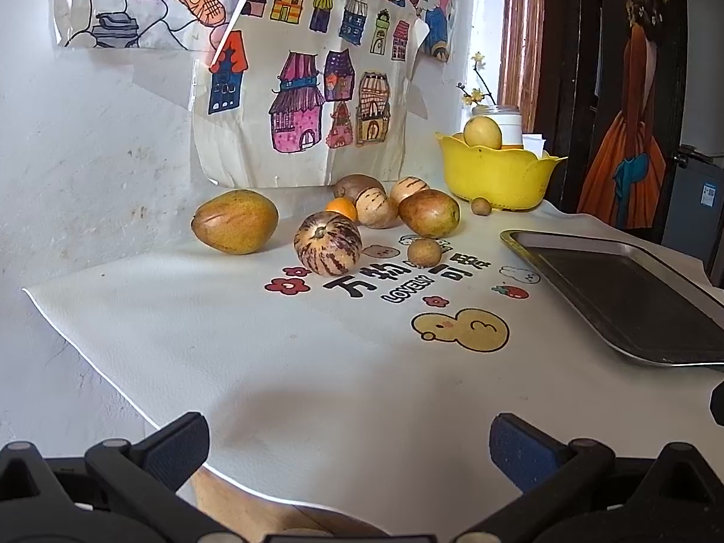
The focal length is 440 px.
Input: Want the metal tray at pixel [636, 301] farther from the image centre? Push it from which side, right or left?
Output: left
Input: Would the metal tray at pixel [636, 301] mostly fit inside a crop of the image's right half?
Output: yes
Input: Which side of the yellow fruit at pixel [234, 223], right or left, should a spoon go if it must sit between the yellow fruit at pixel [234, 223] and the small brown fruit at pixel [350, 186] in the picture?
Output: right
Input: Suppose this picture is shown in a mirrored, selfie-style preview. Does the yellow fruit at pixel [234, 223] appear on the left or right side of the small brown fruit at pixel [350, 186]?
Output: right
